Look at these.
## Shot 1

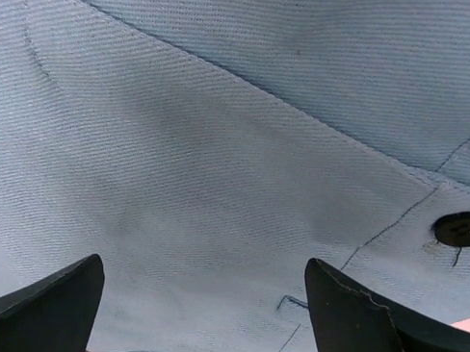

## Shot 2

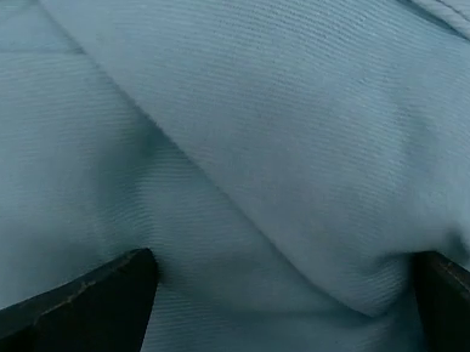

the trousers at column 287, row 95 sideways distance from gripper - 2 millimeters right.
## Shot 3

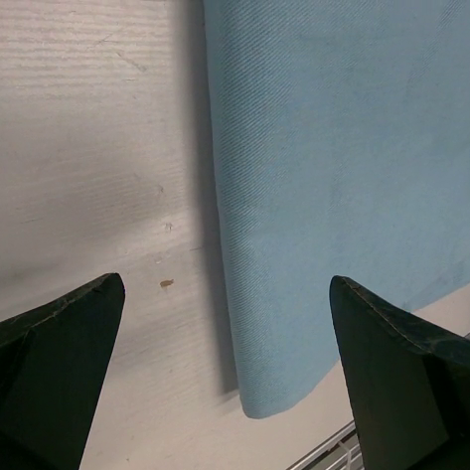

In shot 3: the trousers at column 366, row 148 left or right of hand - Right.
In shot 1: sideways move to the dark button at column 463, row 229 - 100 millimeters right.
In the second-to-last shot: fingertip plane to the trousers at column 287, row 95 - 16 millimeters.
